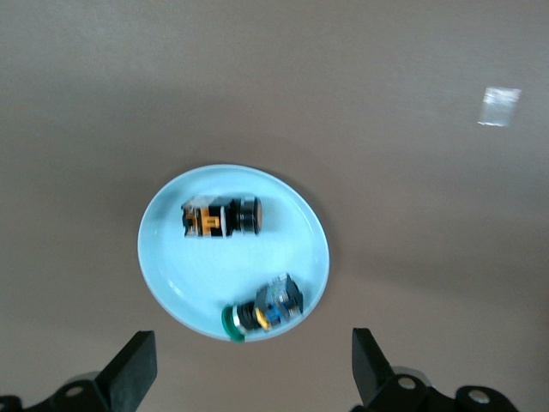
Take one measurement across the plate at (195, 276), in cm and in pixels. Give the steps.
True span ≈ 18.5 cm
Edges: (138, 253), (328, 253)
Span in the image = 328 − 138 = 190 px
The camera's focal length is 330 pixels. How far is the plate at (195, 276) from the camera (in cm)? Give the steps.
Distance = focal length × true span / span in the image = 330 × 18.5 / 190 = 32.1 cm
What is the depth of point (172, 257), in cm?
34.0
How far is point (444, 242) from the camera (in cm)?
31.5
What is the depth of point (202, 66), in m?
0.283
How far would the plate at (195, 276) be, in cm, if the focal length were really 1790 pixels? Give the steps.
Distance = focal length × true span / span in the image = 1790 × 18.5 / 190 = 174.3 cm
